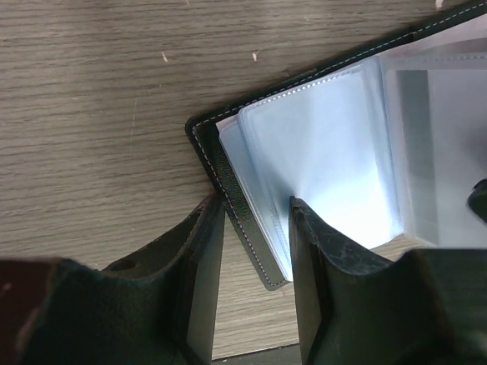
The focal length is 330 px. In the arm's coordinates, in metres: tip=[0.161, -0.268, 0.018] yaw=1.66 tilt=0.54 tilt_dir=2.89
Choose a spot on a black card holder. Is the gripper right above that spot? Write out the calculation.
Black card holder: at (201, 131)
Spot straight below the gripper: (254, 204)
Gap right in the picture ≈ -0.022 m
Gap up in the picture ≈ 0.036 m
Picture right, in the arm's axes = (cos(yaw), sin(yaw)) = (cos(1.66), sin(1.66)) = (-0.089, 0.996)
Picture up, in the arm's axes = (-sin(yaw), cos(yaw)) = (-0.996, -0.089)
Move = gap right × picture right + gap up × picture up = -0.022 × (-0.089, 0.996) + 0.036 × (-0.996, -0.089) = (-0.034, -0.025) m
Target = tip + move = (0.161, -0.268) + (-0.034, -0.025) = (0.127, -0.293) m
Length of the move = √((-0.034)² + (-0.025)²) = 0.042 m
Lined up (within 0.02 m)? 0.042 ≥ 0.02, so no
